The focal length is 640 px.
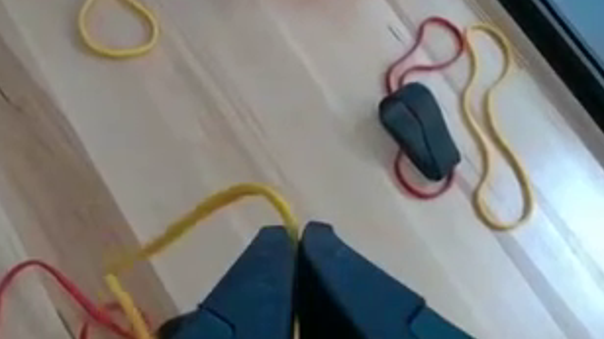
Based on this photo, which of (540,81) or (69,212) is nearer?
(69,212)

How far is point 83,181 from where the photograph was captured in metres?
0.273

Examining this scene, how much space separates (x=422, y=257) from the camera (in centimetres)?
33.6

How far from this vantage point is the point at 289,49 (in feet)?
1.175

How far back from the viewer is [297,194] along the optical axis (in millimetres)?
319

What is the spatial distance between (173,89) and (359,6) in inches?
5.70

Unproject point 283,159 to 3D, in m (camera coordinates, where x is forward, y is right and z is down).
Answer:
(0.324, -0.010, -0.005)

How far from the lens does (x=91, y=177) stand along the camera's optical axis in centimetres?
27.5

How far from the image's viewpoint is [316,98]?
351 mm

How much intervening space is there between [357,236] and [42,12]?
192mm

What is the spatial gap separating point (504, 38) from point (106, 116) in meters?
0.282

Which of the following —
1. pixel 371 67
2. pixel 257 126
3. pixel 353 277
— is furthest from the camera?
pixel 371 67

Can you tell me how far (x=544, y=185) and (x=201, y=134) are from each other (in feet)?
0.708

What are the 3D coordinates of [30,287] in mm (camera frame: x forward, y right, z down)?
(245, -108, 47)

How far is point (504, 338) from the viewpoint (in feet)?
1.107

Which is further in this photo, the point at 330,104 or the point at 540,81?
the point at 540,81

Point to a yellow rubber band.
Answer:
(224, 200)

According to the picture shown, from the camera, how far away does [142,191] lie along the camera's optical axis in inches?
11.15
